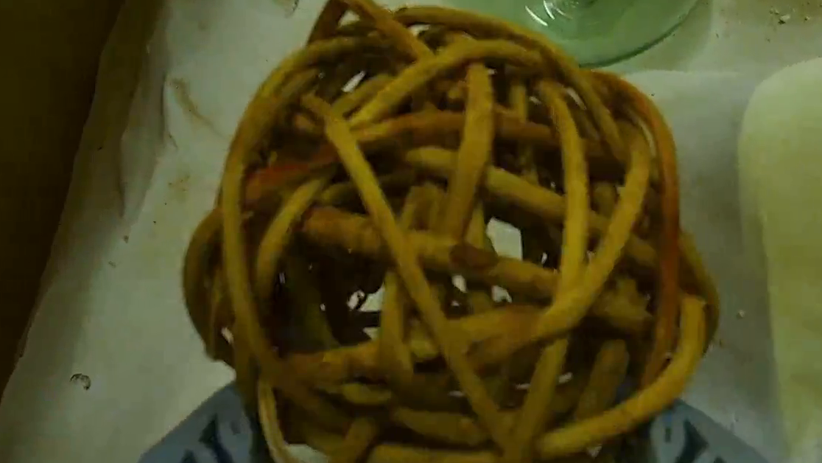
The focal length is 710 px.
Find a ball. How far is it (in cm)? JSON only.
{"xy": [453, 269], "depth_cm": 9.0}
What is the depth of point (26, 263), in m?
0.288
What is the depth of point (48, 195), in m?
0.297
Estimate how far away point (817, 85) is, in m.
0.117
